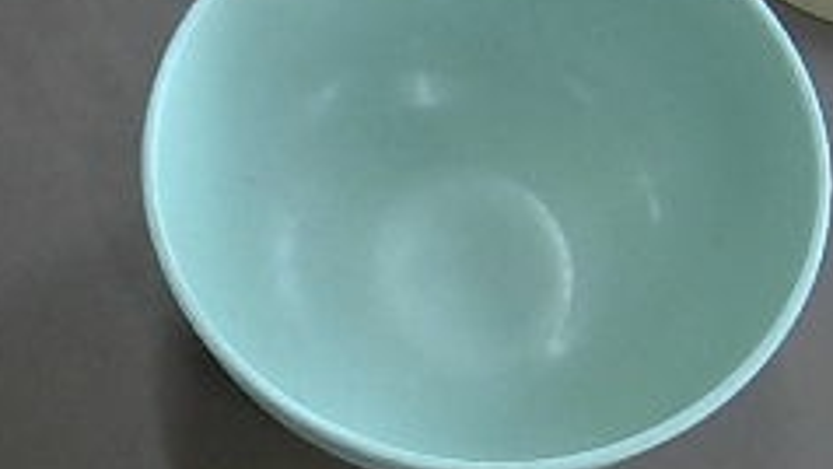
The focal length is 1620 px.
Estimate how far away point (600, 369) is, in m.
0.345
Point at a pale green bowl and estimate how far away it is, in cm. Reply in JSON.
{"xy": [484, 173], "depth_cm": 36.3}
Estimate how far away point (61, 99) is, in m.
0.385
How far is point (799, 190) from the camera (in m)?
0.316
